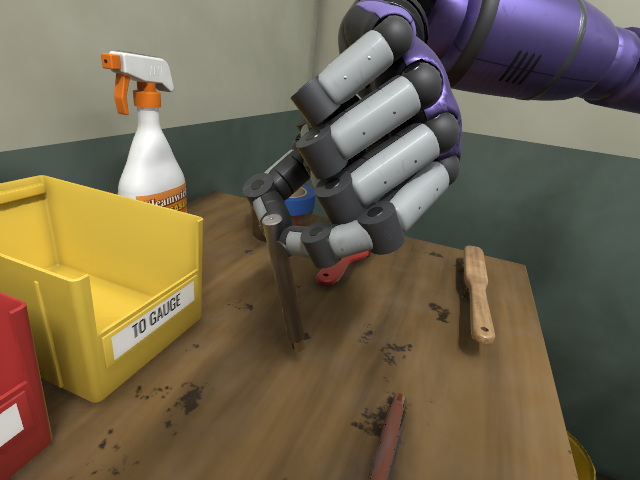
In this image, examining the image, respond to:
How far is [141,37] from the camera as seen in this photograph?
591 millimetres

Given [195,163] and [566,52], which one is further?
[195,163]

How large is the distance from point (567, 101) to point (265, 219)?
1.04 metres

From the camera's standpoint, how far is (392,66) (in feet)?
0.86

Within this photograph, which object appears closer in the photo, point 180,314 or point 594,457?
point 180,314

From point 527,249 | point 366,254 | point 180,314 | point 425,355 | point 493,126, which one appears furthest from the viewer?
point 527,249

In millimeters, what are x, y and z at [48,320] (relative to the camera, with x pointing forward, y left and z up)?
(302, 212, -63)

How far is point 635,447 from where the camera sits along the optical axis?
4.146 ft

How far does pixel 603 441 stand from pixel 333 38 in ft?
5.17

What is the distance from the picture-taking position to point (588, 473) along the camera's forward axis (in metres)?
1.06

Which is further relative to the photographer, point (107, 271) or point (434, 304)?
point (434, 304)

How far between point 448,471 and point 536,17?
0.46 m

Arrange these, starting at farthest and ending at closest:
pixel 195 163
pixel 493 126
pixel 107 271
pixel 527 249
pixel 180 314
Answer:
pixel 527 249
pixel 493 126
pixel 195 163
pixel 107 271
pixel 180 314

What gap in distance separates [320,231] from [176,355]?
0.729 ft

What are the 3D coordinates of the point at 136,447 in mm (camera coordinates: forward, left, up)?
(297, 141, -159)

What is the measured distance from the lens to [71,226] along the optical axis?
0.48 meters

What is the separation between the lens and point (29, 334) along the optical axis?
250 mm

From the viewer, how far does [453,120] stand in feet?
0.88

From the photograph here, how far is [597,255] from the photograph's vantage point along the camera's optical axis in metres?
1.10

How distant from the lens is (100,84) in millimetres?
546

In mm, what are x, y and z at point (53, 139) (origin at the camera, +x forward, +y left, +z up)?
(503, 347, 131)

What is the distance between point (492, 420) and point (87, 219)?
489 mm

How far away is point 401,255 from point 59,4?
0.59m
